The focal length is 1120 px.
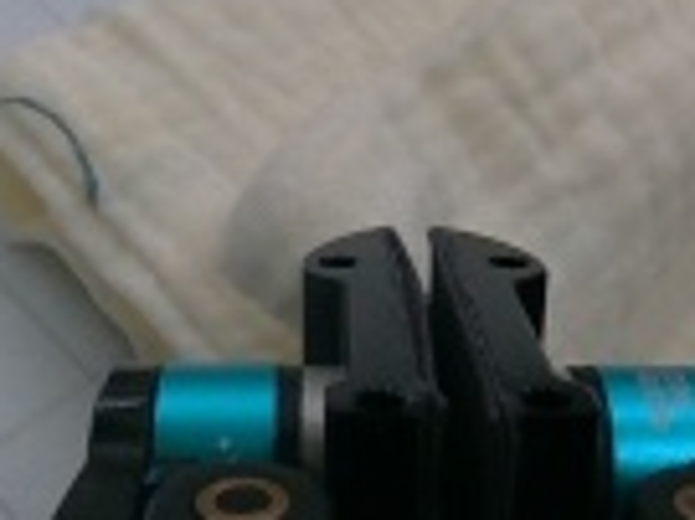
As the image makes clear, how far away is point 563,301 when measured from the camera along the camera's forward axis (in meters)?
0.155

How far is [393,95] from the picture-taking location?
14.6 cm

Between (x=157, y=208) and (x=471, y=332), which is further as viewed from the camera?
(x=157, y=208)

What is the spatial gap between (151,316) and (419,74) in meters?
0.049

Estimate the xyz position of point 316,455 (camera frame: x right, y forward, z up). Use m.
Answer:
(-0.002, 0.083, -0.015)

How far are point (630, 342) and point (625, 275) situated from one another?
1.2 centimetres

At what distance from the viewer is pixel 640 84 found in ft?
0.544

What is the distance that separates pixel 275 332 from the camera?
136mm

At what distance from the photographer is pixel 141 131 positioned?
148 millimetres

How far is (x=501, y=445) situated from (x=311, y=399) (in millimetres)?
15

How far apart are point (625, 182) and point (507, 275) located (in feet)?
0.218

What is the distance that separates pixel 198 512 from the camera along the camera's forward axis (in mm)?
70

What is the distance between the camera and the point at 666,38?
172mm

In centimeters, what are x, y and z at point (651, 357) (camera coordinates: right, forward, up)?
(4.6, 17.0, -1.5)

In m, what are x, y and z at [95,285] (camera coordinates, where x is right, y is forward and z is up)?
(-0.031, 0.137, -0.003)

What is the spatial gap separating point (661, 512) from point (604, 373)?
18 mm

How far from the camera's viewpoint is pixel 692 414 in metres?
0.083

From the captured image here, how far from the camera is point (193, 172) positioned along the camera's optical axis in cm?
14.8

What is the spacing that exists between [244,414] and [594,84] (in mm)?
97
